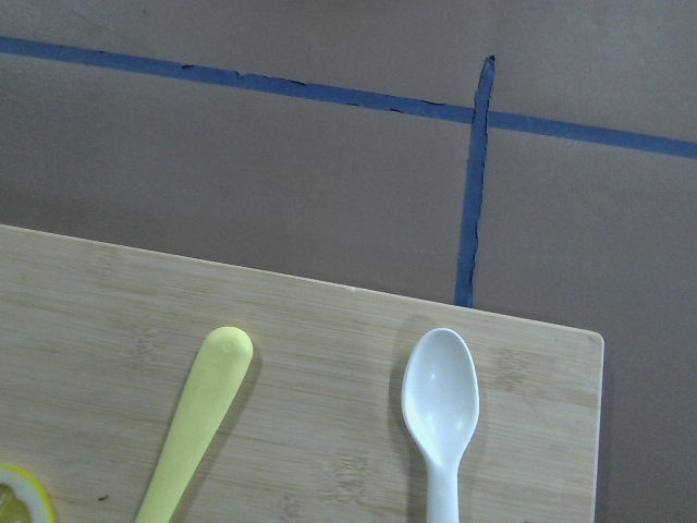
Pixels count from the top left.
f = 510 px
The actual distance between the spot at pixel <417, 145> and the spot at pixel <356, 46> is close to 68 mm.
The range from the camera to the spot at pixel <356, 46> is 284 mm.
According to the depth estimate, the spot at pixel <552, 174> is 271 mm from the camera.
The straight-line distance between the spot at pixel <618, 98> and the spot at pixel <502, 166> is 81 mm.
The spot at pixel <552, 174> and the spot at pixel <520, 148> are 22 mm apart.
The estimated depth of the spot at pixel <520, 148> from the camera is 274 mm.
